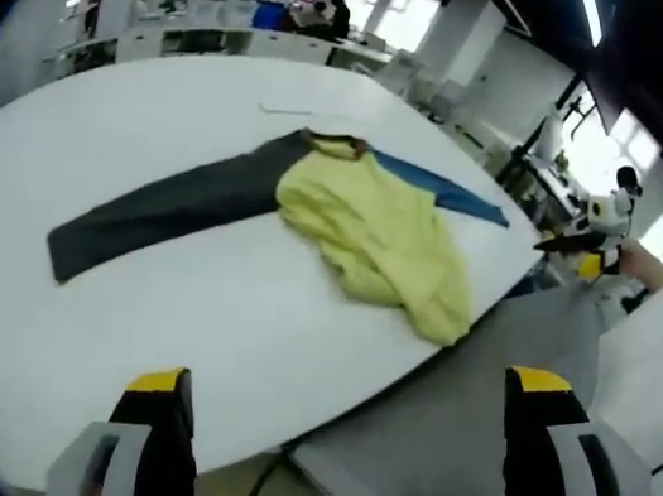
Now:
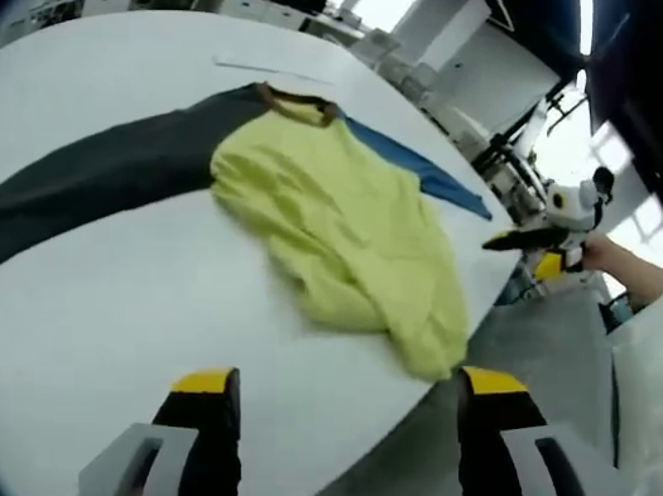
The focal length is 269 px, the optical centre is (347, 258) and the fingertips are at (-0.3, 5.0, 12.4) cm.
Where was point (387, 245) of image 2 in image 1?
[404, 247]
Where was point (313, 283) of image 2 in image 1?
[350, 271]
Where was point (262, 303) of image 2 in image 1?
[314, 285]
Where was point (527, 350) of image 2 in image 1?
[525, 327]
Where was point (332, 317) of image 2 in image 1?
[363, 294]
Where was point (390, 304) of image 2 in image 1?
[404, 286]
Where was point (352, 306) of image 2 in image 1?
[378, 287]
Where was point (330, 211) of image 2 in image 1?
[361, 224]
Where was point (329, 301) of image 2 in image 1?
[361, 283]
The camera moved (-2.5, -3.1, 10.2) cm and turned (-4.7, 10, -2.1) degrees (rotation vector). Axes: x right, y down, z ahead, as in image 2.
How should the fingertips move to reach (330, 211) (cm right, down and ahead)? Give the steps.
In image 1: (361, 224)
Lens distortion: too large to triangulate
Depth: about 25.2 cm
Right of the camera = (x - centre x) * depth / focal length = (330 - 347) * 25.2 / 269 = -1.6 cm
Down from the camera = (y - centre y) * depth / focal length = (211 - 258) * 25.2 / 269 = -4.4 cm
From the fingertips = (right, down, depth) - fingertips = (-1.6, -4.4, 25.2) - (-0.3, 5.0, 12.4) = (-1.3, -9.4, 12.8) cm
Between the fingers? no
